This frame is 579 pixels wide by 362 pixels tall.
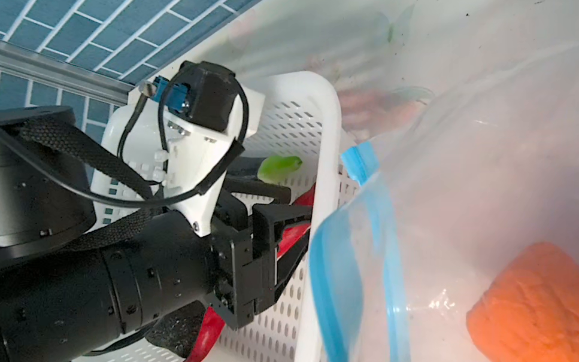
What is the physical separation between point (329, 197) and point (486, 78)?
149mm

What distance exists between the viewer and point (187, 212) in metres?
0.261

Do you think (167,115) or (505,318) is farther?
(167,115)

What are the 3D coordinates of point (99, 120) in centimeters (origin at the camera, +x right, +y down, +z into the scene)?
(-32.5, -9.9, 74.7)

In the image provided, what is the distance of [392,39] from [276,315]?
0.851ft

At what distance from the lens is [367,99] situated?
13.81 inches

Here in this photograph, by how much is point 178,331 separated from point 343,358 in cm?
36.5

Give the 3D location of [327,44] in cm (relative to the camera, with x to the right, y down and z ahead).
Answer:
(4.1, -12.7, 39.7)

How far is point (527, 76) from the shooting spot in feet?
0.831

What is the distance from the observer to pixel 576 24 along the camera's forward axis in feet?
0.776

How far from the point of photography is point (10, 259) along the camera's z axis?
7.77 inches

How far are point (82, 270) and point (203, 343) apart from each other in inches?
9.04

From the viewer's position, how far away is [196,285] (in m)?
0.260

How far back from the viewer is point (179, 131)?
256 mm

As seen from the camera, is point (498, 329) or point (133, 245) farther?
point (133, 245)

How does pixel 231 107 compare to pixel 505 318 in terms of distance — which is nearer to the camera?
pixel 505 318

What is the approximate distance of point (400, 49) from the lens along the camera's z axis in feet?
1.093

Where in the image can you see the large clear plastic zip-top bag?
(561,138)
